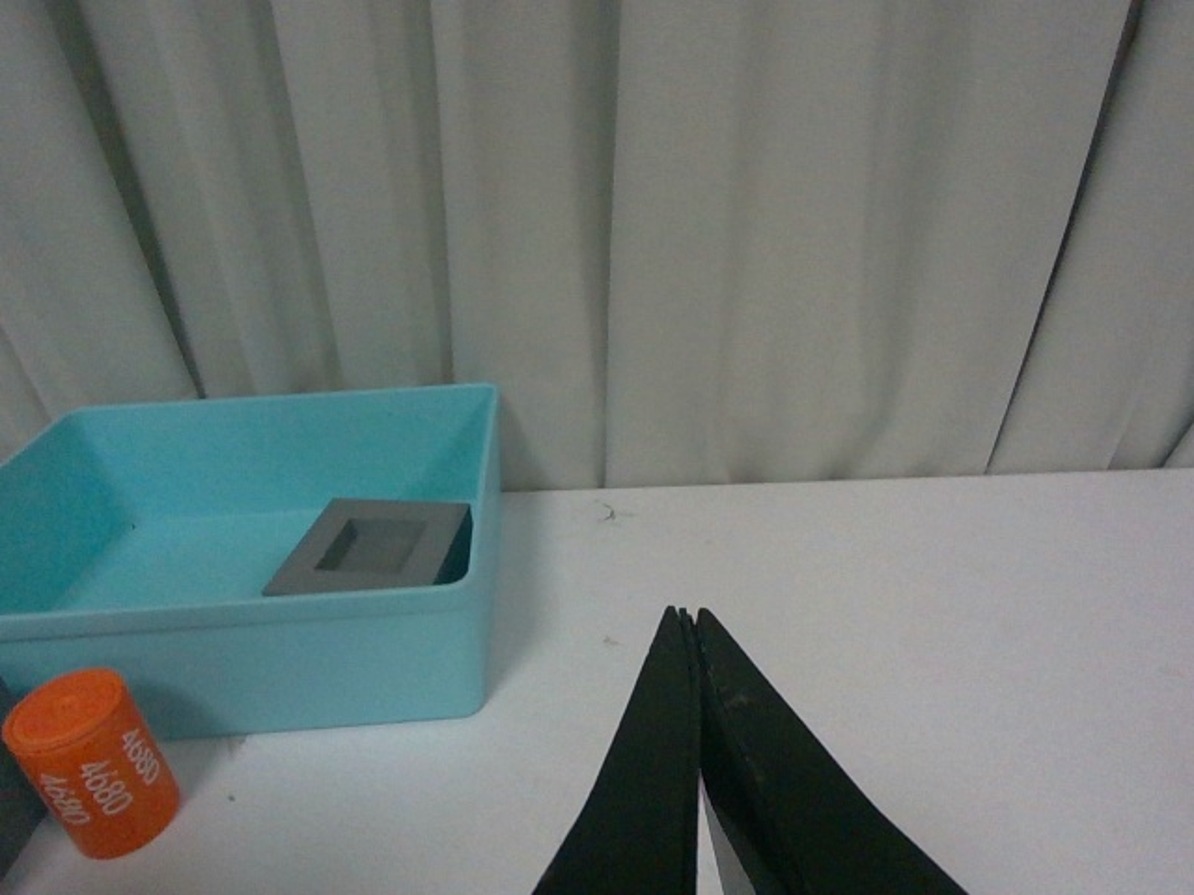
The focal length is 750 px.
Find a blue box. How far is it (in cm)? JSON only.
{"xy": [152, 517], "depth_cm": 59.1}
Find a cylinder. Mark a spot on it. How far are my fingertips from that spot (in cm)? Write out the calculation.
Where the fingertips would meet: pixel (656, 623), depth ≈ 10.0 cm
Cylinder: pixel (77, 735), depth ≈ 31.7 cm
Ahead = object depth - fingertip depth = 31.7 - 10.0 = 21.7 cm
Right of the fingertips ≈ -23.2 cm
Down from the fingertips ≈ 9.8 cm
Straight-line distance = sqrt(ahead^2 + right^2 + down^2) = sqrt(21.7^2 + (-23.2)^2 + 9.8^2) = 33.2 cm
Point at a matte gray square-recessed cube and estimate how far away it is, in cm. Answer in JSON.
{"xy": [366, 545], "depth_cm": 44.1}
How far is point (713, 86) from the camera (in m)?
0.444
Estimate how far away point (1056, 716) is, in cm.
41.5
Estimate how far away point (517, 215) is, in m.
0.495
